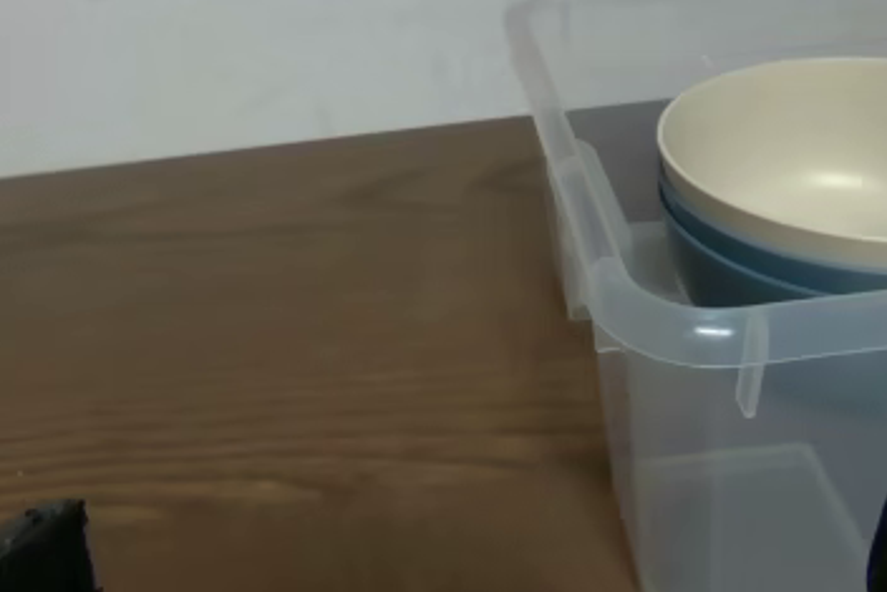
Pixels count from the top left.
Determine how far the end effector tips are from the container at [764, 338].
Answer:
My estimate: 11.0 centimeters.
